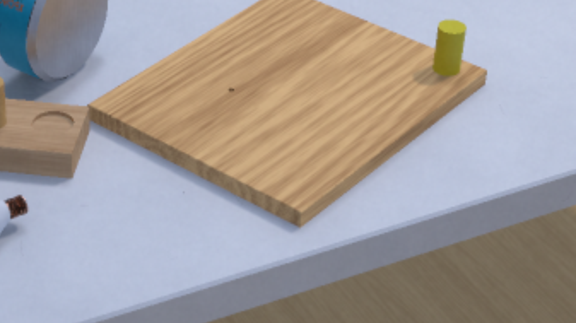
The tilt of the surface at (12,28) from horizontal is 77°.
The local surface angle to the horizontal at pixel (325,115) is 0°.
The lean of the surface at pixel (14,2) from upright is 35°.
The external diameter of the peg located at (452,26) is 0.02 metres.
